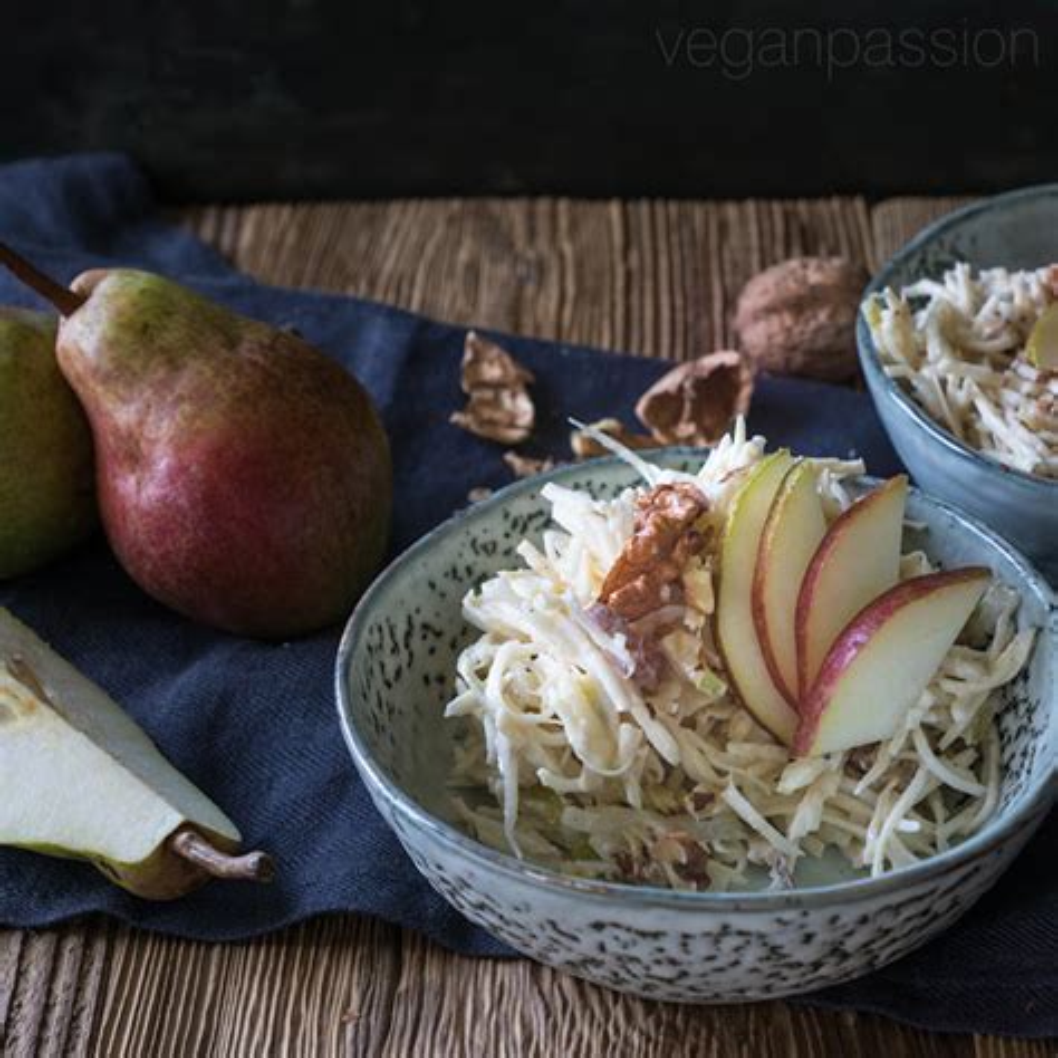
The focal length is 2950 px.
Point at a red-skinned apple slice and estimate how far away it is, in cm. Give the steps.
Location: (742, 599)
Opposite edges: (751, 472), (764, 726)
Span in the image = √((764 − 751)² + (726 − 472)²) = 254 px
Actual span ≈ 5.5 cm
Distance = focal length × actual span ÷ span in the image = 2950 × 5.5 ÷ 254 = 63.9 cm
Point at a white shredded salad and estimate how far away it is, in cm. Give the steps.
Location: (688, 731)
Opposite edges: (456, 681), (996, 775)
Span in the image = √((996 − 456)² + (775 − 681)²) = 548 px
Actual span ≈ 11.7 cm
Distance = focal length × actual span ÷ span in the image = 2950 × 11.7 ÷ 548 = 63.0 cm
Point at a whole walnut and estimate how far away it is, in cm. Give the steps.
Location: (802, 318)
Opposite edges: (748, 358), (864, 271)
Span in the image = √((864 − 748)² + (358 − 271)²) = 145 px
Actual span ≈ 4.1 cm
Distance = focal length × actual span ÷ span in the image = 2950 × 4.1 ÷ 145 = 83.4 cm
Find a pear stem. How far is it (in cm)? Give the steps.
Location: (222, 860)
Opposite edges: (170, 840), (273, 876)
Span in the image = √((273 − 170)² + (876 − 840)²) = 109 px
Actual span ≈ 2.3 cm
Distance = focal length × actual span ÷ span in the image = 2950 × 2.3 ÷ 109 = 62.2 cm
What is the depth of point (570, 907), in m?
0.577
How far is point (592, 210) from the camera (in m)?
0.949
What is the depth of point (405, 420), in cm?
81.9
